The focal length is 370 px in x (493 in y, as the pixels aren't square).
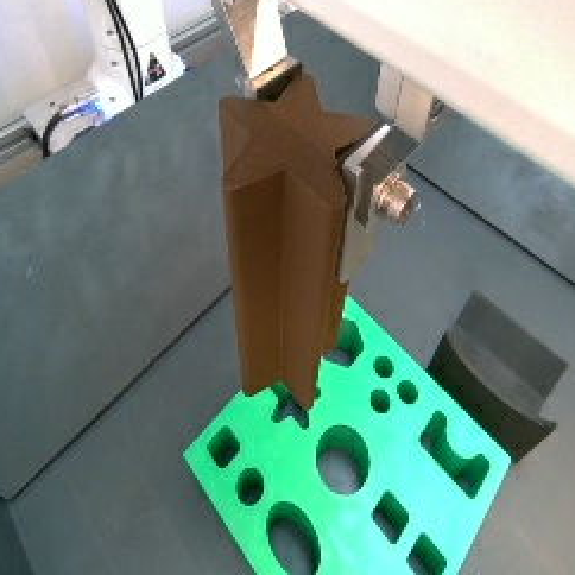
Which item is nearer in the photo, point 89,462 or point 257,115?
point 257,115

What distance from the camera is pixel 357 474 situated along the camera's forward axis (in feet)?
1.296

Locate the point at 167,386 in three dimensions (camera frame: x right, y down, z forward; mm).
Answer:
(-144, 89, 444)

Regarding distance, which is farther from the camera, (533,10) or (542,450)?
(542,450)

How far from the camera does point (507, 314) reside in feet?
1.507

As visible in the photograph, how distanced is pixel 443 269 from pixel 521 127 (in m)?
0.504

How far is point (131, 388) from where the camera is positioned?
442 millimetres

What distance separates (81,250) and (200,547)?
0.267 m

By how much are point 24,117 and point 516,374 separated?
841mm

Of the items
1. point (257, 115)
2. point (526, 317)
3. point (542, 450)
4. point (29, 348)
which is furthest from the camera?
point (526, 317)

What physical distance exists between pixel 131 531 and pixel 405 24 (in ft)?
1.348

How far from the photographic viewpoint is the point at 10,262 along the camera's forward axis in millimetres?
364

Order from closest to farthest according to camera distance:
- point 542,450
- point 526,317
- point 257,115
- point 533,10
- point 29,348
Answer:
point 533,10, point 257,115, point 29,348, point 542,450, point 526,317

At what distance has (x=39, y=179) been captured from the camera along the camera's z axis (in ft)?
1.241

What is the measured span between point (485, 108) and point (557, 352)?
0.515 metres

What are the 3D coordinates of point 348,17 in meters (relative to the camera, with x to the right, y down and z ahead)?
(0.014, -0.045, 0.083)

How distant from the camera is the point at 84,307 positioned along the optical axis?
16.03 inches

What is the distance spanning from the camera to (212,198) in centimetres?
49.2

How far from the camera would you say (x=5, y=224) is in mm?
361

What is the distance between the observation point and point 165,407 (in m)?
0.431

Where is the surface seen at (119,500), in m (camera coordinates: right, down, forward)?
(-0.175, 0.166, 0.382)

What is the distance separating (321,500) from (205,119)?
0.366 metres

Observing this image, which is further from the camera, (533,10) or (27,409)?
(27,409)
